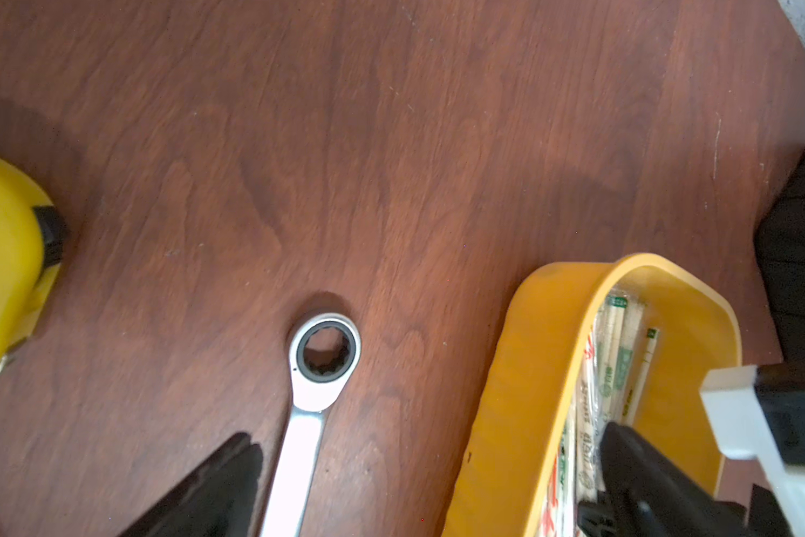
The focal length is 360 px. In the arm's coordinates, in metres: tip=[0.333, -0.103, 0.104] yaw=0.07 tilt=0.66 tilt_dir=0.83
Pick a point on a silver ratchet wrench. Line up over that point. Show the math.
Silver ratchet wrench: at (319, 383)
Going straight down, the gripper lands at: (351, 343)
Offset right in the image ≈ -0.014 m
Offset up in the image ≈ -0.014 m
Image right, in the arm's axes = (cos(yaw), sin(yaw)) = (cos(0.07), sin(0.07)) = (0.998, 0.070)
Image up, in the arm's axes = (-sin(yaw), cos(yaw)) = (-0.070, 0.998)
Move = offset right * image right + offset up * image up = -0.014 * (0.998, 0.070) + (-0.014) * (-0.070, 0.998) = (-0.013, -0.015) m
New position = tip + move = (0.333, -0.103) + (-0.013, -0.015) = (0.320, -0.118) m
Length of the move = sqrt((-0.013)^2 + (-0.015)^2) = 0.01985 m
Lined up to begin with (within 0.02 m)? 0.01985 < 0.02, so yes
